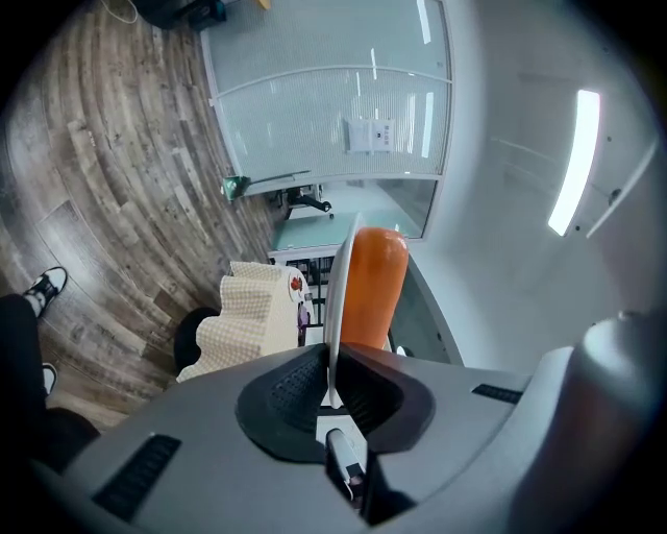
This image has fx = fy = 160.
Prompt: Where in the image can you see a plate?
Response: 339,297

